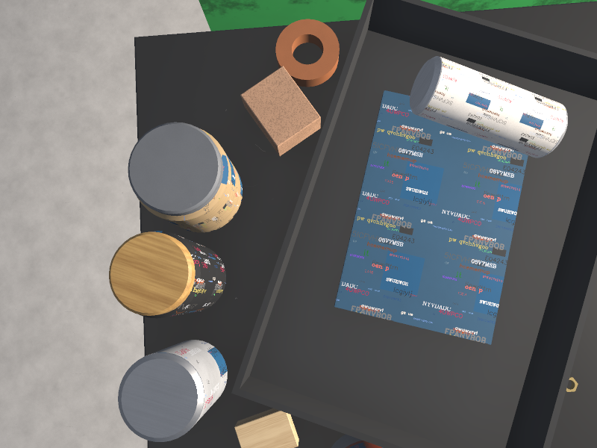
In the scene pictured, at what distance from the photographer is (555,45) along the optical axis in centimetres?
48.8

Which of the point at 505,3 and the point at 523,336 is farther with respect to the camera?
the point at 505,3

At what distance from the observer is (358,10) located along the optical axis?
1131 millimetres

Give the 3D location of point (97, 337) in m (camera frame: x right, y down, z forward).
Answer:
(-0.526, 0.298, 1.439)

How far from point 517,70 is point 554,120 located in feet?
0.297

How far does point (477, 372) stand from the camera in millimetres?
525

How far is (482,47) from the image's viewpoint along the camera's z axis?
52.9 centimetres

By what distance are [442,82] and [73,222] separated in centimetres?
125.4

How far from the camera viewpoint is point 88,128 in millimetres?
1509

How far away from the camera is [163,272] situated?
399 mm

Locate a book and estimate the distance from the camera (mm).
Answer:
(431, 225), 530 mm

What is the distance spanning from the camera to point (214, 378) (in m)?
0.465

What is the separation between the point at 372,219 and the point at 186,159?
0.626ft

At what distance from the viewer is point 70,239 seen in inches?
57.99

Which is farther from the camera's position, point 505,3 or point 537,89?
point 505,3

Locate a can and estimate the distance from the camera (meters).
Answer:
[172, 390], 0.415 meters

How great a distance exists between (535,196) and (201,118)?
0.345m

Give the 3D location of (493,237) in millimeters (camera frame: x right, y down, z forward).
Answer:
(187, 13, 527)

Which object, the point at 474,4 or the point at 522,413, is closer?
the point at 522,413
